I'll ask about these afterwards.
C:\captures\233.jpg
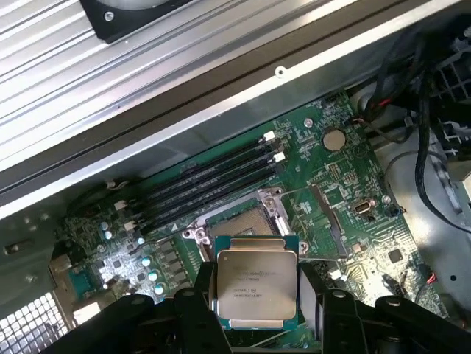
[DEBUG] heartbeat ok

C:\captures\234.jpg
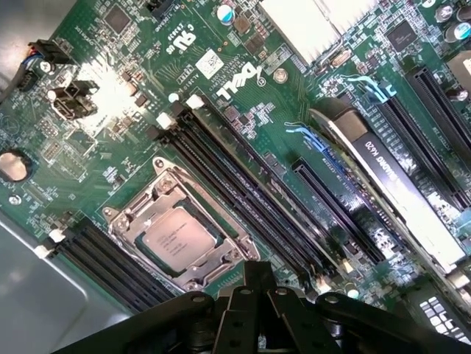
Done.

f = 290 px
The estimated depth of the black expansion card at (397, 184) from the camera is eleven centimetres.
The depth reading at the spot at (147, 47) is seventeen centimetres.
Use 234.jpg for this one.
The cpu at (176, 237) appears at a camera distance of twenty centimetres.
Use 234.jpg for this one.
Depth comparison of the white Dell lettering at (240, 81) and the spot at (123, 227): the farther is the spot at (123, 227).
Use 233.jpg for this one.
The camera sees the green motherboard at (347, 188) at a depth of twenty-seven centimetres.
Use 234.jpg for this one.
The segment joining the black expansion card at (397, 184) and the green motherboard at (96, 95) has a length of seventeen centimetres.
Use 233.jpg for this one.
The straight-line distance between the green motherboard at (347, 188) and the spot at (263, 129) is ten centimetres.
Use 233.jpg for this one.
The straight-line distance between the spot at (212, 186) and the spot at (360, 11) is eighteen centimetres.
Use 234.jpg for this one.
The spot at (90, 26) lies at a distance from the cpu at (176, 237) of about fourteen centimetres.
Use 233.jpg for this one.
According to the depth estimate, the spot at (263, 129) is twenty-seven centimetres from the camera.
